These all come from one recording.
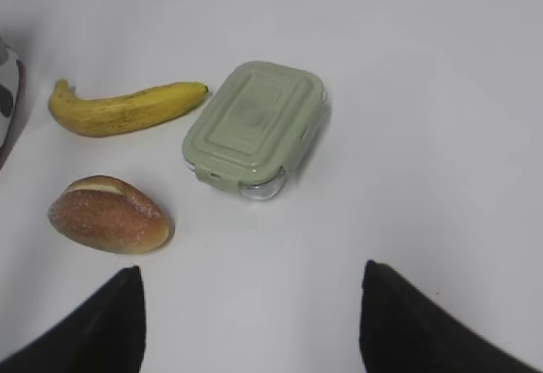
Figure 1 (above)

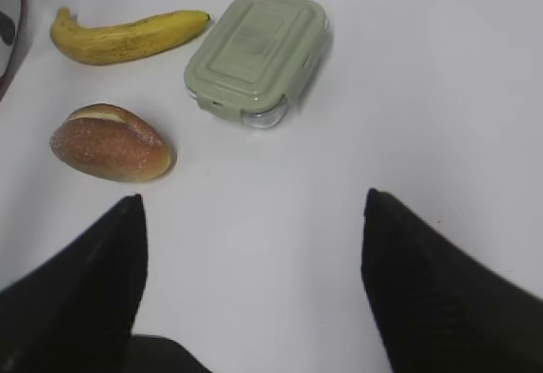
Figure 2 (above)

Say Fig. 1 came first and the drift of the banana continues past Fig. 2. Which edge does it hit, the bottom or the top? the top
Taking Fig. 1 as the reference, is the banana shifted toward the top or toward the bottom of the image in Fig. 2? toward the top
